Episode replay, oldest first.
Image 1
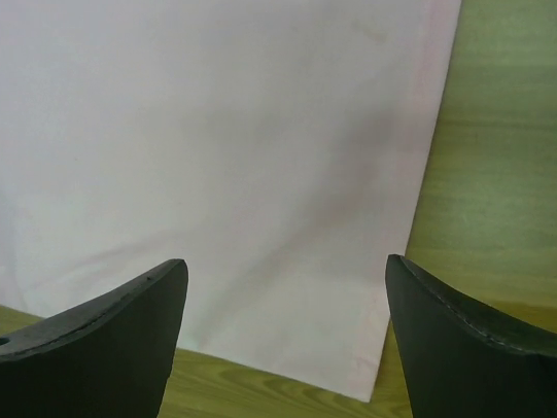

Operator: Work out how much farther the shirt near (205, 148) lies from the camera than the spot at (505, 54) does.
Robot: 2.5 inches.
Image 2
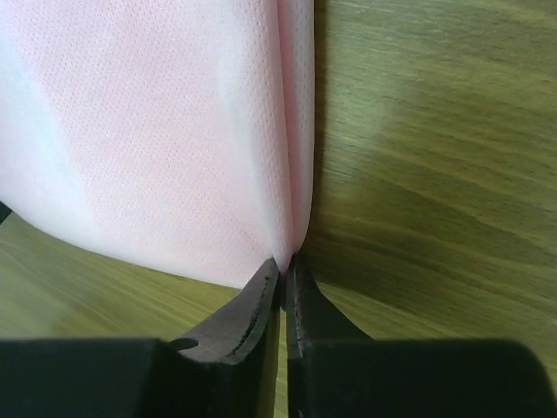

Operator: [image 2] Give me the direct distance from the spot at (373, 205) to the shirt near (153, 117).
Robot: 3.0 inches.
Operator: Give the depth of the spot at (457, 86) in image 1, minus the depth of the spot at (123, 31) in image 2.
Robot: 2.6 inches.
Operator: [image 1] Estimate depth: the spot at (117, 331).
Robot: 3.8 inches.
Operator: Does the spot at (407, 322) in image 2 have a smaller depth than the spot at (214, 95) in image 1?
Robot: Yes.
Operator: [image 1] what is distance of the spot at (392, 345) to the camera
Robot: 9.8 inches.
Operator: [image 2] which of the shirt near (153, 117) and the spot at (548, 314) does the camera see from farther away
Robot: The shirt near (153, 117).
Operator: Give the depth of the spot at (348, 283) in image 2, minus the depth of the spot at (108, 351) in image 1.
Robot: 2.1 inches.
